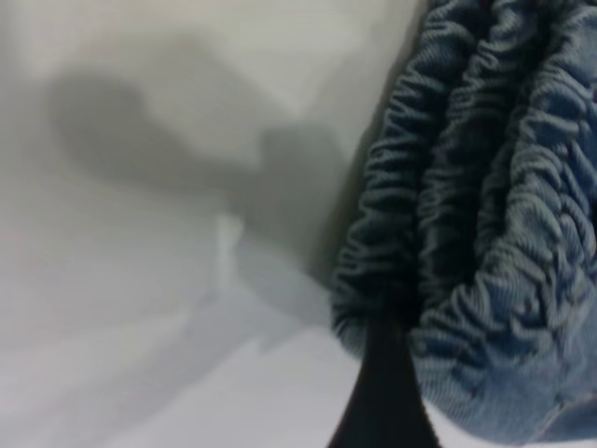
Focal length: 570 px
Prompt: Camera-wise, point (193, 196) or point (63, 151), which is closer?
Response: point (63, 151)

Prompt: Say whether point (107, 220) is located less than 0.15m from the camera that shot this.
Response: Yes.

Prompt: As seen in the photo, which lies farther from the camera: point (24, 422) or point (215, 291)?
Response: point (215, 291)

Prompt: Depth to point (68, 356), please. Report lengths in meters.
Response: 0.122

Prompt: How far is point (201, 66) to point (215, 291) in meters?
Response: 0.054

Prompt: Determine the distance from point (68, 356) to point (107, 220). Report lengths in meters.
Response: 0.030

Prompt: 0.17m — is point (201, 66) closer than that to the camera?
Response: Yes.

